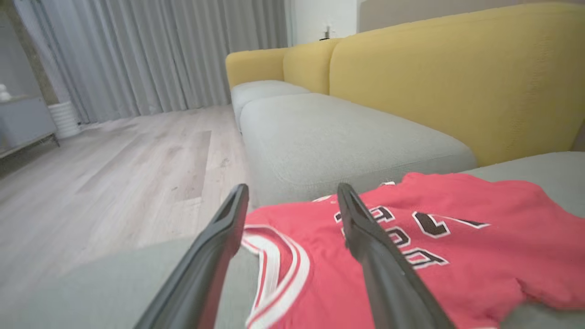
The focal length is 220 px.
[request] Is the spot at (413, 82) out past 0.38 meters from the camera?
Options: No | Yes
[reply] Yes
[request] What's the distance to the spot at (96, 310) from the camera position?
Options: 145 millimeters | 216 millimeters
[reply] 216 millimeters
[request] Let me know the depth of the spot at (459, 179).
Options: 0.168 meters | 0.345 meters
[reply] 0.345 meters
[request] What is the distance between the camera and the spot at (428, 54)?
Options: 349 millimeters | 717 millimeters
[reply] 717 millimeters
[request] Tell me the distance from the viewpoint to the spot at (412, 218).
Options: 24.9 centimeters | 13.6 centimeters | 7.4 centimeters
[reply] 24.9 centimeters
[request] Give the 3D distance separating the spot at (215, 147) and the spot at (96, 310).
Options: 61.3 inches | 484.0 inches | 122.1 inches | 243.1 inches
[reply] 61.3 inches
